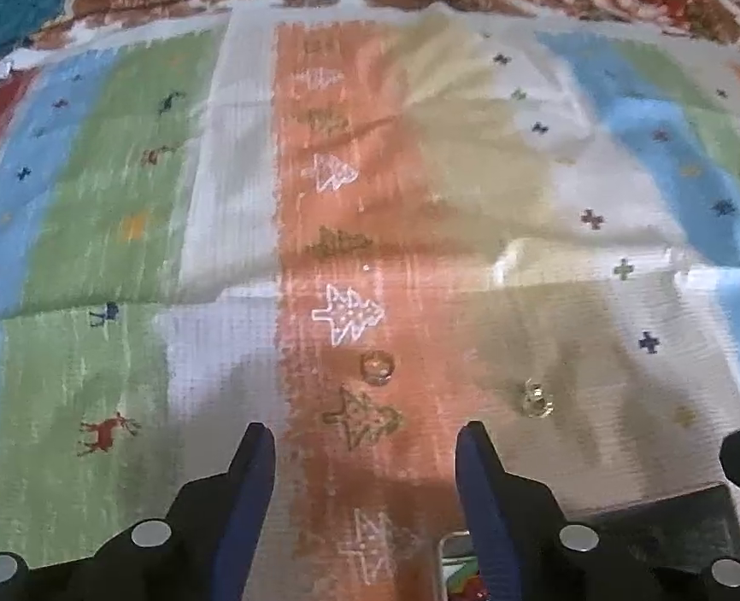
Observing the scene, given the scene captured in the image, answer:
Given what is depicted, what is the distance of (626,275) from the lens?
333mm

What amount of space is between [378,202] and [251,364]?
6.05 inches

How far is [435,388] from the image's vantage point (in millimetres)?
290

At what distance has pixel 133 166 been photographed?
382mm

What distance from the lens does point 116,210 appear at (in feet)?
1.157

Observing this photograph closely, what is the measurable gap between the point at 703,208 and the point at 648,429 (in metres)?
0.226

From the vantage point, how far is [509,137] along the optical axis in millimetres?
422

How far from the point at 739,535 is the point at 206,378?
0.280 m

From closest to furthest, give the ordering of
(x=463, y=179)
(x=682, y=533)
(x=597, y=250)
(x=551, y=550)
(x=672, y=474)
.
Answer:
(x=551, y=550) < (x=682, y=533) < (x=672, y=474) < (x=597, y=250) < (x=463, y=179)

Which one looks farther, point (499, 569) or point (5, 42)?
point (5, 42)

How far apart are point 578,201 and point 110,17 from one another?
2.037ft

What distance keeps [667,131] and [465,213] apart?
0.893 ft

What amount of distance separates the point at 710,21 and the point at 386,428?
872 mm

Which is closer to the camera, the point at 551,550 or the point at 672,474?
the point at 551,550

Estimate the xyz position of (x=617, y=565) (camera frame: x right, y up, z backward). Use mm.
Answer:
(40, -42, -69)

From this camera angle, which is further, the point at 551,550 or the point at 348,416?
the point at 348,416

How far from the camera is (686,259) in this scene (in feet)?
1.089

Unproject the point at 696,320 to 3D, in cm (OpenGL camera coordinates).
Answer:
(22.5, -1.3, -31.1)

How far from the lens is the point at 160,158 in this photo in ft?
1.274

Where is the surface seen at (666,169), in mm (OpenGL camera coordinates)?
(271, 120, -414)

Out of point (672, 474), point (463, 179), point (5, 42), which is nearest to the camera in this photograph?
point (672, 474)

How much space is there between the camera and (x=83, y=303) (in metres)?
0.302

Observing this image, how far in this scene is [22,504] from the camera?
0.734 ft
